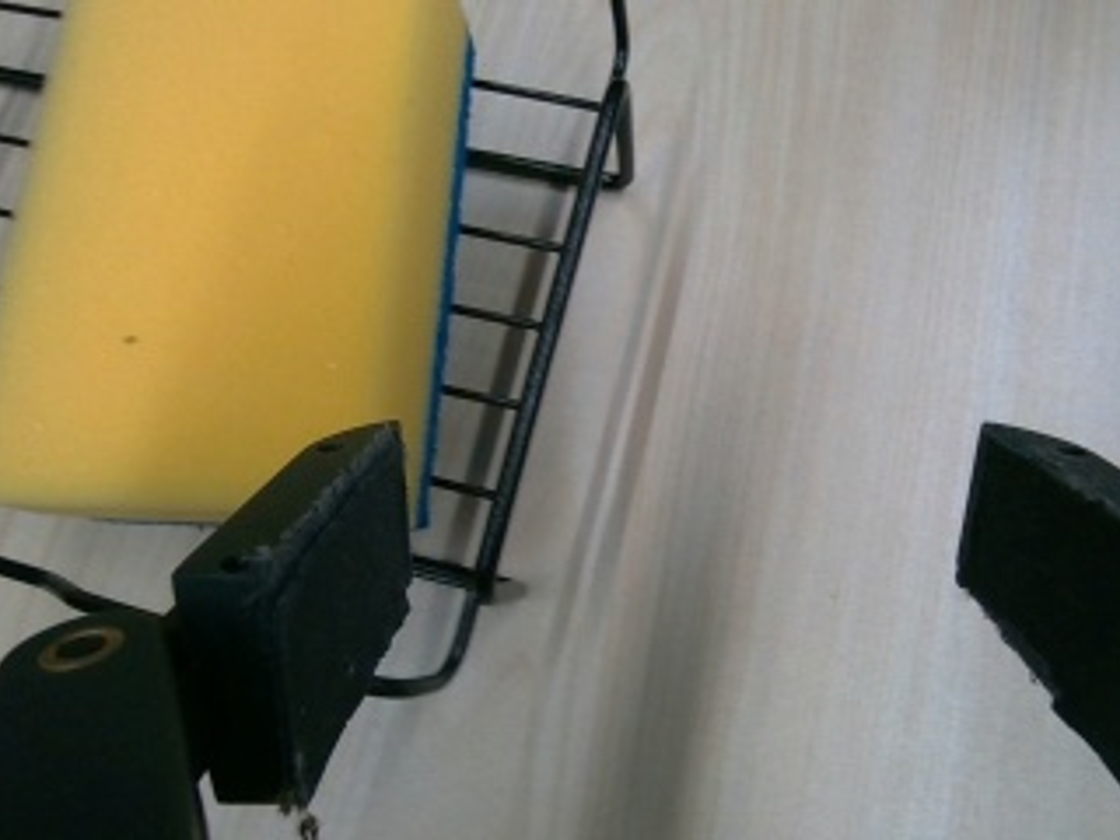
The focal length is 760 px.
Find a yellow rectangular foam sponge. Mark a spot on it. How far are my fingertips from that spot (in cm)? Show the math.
Where the fingertips would meet: pixel (684, 470), depth ~ 11.4 cm
Yellow rectangular foam sponge: pixel (225, 292), depth ~ 12.1 cm
Forward = object depth - fingertip depth = 12.1 - 11.4 = 0.7 cm
Right of the fingertips ~ -7.3 cm
Down from the fingertips ~ -2.8 cm
Distance = sqrt(forward**2 + right**2 + down**2) = sqrt(0.7**2 + (-7.3)**2 + (-2.8)**2) = 7.8 cm
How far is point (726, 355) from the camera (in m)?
0.185
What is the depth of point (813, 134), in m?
0.198
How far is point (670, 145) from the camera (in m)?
0.200
